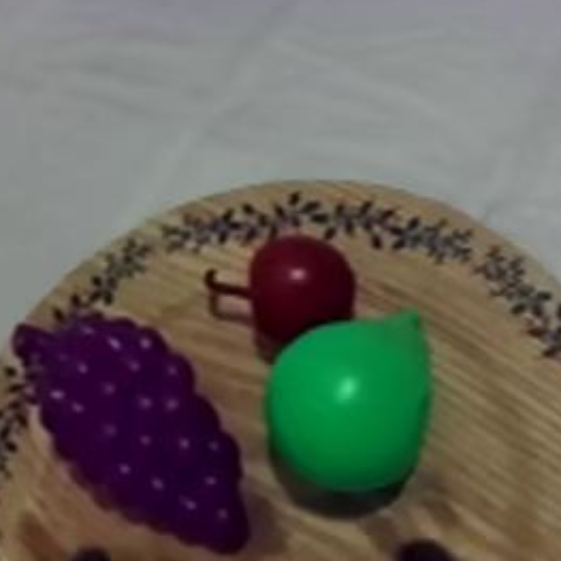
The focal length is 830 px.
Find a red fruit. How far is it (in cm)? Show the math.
Pixel: (299, 291)
Edge pixels: (252, 308), (347, 260)
Span in the image = sqrt((347 - 252)**2 + (308 - 260)**2) = 106 px
Actual span ~ 4.7 cm
Distance = focal length * actual span / span in the image = 830 * 4.7 / 106 = 36.8 cm
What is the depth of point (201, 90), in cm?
48.0
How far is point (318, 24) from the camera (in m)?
0.483
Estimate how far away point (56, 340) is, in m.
0.366
